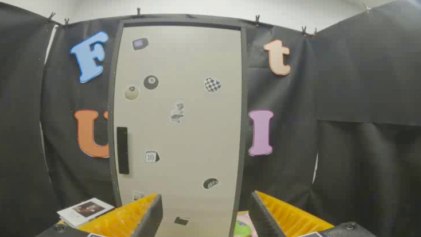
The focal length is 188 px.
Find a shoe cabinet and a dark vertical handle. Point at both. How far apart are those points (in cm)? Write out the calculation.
Shoe cabinet: pixel (178, 132), depth ≈ 51.1 cm
Dark vertical handle: pixel (123, 149), depth ≈ 49.0 cm
Gap across the image ≈ 16.5 cm
Depth gap = 51.1 - 49.0 = 2.1 cm
Total distance = √(gap across the image² + depth gap²) = √(16.5² + 2.1²) = 16.6 cm
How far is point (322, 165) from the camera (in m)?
1.090
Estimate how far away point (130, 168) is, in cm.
50.7
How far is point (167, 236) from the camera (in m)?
0.556
